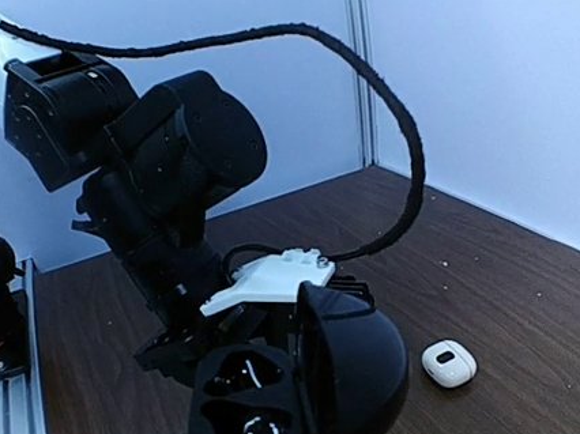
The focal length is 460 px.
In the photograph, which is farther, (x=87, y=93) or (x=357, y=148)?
(x=357, y=148)

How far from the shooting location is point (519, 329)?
1.533ft

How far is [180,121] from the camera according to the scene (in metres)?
0.218

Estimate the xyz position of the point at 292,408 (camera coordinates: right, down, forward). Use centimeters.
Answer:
(0.1, 3.4, 7.8)

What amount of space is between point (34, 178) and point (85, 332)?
0.311m

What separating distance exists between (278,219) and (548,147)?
0.452 metres

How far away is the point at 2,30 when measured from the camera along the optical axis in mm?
271

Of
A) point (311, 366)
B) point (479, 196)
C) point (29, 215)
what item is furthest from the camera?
point (479, 196)

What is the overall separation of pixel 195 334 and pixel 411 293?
365 millimetres

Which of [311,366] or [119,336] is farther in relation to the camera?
[119,336]

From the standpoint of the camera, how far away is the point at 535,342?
44.6 centimetres

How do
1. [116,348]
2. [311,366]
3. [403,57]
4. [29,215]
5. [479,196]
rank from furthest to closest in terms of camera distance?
[403,57]
[479,196]
[29,215]
[116,348]
[311,366]

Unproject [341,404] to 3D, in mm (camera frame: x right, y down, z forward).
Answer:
(9, 30, 71)

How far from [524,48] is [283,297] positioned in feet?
1.877

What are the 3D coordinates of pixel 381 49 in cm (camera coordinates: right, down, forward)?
(18.8, -33.1, 87.1)

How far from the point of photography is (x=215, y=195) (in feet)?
0.776

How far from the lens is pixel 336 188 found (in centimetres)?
87.5

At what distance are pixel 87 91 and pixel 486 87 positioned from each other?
0.627m

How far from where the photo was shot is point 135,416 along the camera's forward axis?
409mm

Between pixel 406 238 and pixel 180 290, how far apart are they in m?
0.467

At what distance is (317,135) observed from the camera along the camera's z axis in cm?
93.7

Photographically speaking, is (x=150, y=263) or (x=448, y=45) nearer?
(x=150, y=263)

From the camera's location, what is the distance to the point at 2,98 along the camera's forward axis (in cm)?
25.4
